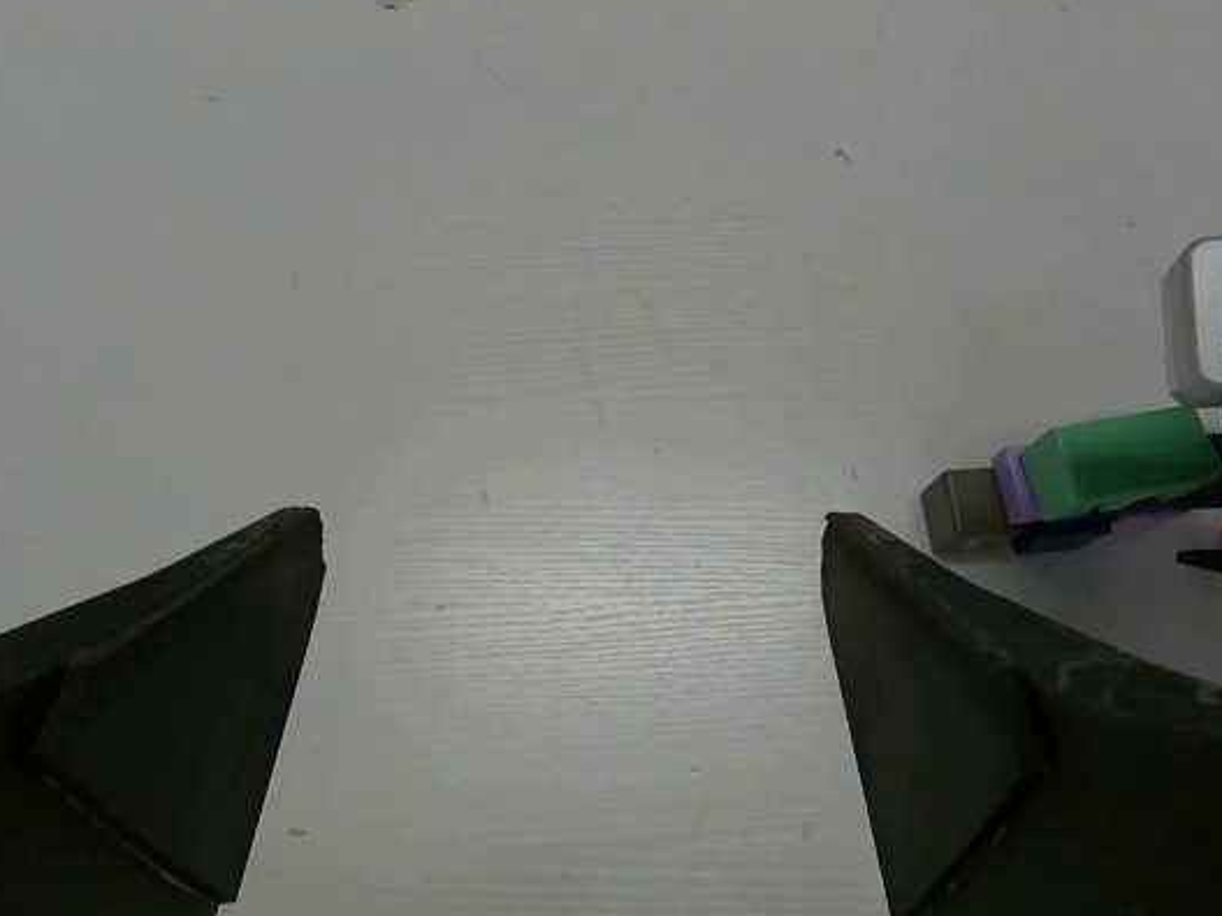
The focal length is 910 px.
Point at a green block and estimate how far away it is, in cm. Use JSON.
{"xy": [1109, 464], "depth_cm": 33.8}
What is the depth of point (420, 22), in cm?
51.2
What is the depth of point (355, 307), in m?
0.443
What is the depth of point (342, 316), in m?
0.441
